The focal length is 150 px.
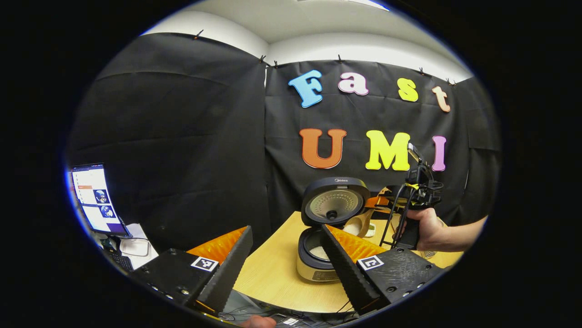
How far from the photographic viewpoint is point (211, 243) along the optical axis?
0.09m

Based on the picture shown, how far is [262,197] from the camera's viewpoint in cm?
101.3

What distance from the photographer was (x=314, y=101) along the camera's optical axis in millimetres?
922

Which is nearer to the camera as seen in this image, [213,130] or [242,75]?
[213,130]

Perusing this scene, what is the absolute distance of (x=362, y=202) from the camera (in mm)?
419

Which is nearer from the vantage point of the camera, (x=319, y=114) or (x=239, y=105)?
(x=239, y=105)

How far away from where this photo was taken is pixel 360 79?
2.626 ft

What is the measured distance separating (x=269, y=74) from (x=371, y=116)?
870 millimetres

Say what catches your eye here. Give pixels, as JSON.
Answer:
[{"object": "monitor", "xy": [92, 200]}]

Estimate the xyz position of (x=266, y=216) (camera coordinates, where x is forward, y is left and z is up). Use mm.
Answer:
(1048, 190, -453)

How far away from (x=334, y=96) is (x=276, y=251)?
109.4 centimetres

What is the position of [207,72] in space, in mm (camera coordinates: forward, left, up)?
(542, 464, 582)

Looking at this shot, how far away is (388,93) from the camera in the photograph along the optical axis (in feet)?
2.48

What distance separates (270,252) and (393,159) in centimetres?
95.8

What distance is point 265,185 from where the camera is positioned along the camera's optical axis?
1.03 m

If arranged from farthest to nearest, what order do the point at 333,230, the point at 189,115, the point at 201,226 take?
the point at 201,226 → the point at 189,115 → the point at 333,230

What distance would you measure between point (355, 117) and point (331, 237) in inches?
37.80

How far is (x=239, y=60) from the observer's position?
699 millimetres
